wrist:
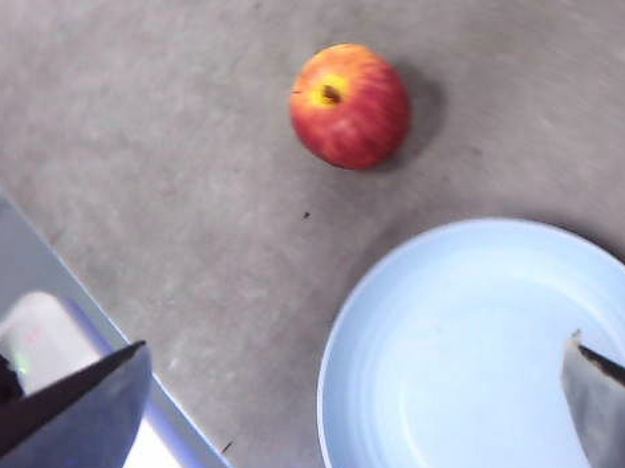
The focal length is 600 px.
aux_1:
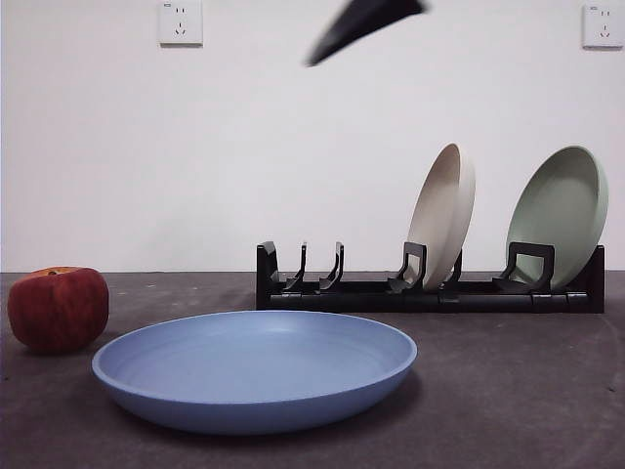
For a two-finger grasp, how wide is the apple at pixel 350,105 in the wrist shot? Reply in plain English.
The breadth of the apple at pixel 350,105 in the wrist shot is about 7.4 centimetres.
